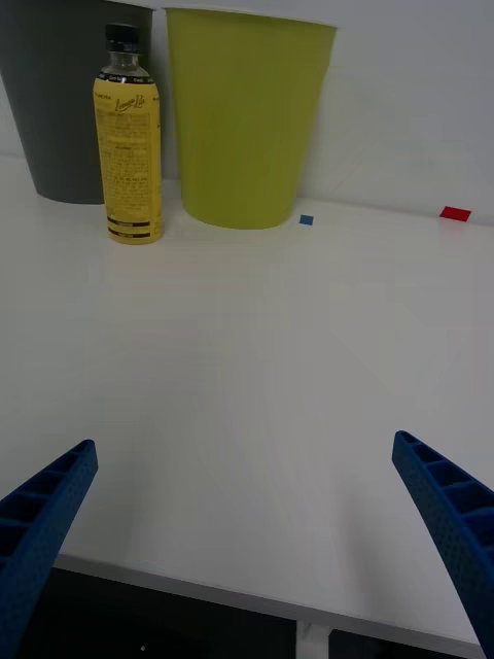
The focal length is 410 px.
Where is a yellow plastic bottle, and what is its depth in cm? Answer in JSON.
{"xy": [128, 150], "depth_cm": 40.4}
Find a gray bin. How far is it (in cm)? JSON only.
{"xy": [62, 104], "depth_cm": 47.3}
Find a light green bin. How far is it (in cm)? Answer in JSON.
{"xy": [244, 112], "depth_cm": 44.3}
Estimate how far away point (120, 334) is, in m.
0.329
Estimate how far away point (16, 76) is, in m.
0.457
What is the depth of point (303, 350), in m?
0.336
